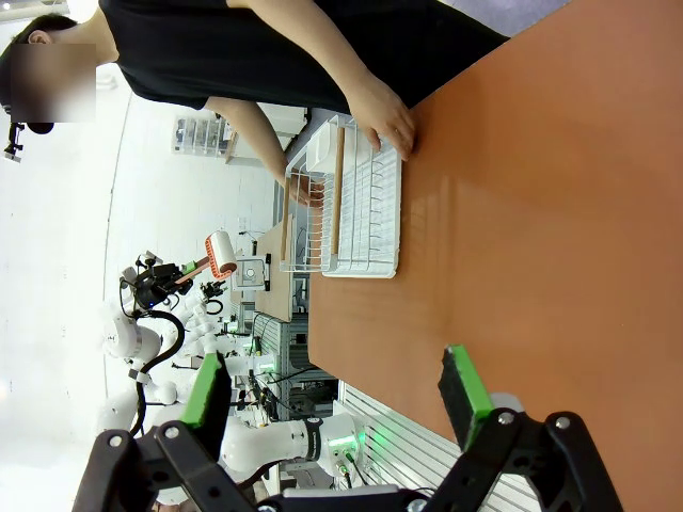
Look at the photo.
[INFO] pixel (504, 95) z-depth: 0.50 meters
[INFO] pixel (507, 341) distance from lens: 0.47 meters
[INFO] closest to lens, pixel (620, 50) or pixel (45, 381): pixel (620, 50)
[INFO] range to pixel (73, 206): 2.73 meters
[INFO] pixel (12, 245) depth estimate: 2.46 meters
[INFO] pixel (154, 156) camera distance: 3.05 meters
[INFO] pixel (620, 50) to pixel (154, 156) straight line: 3.45 meters
